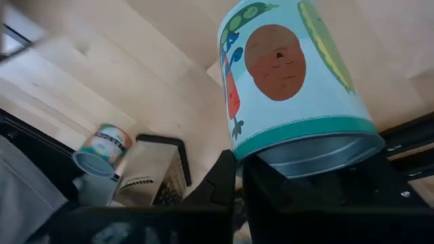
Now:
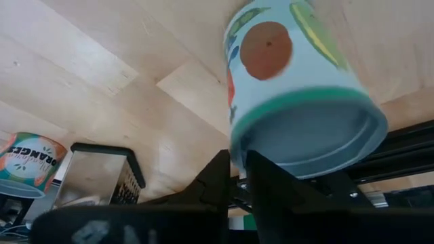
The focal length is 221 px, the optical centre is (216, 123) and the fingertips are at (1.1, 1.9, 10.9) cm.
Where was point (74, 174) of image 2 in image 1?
[136, 160]
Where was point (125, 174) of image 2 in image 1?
[175, 163]
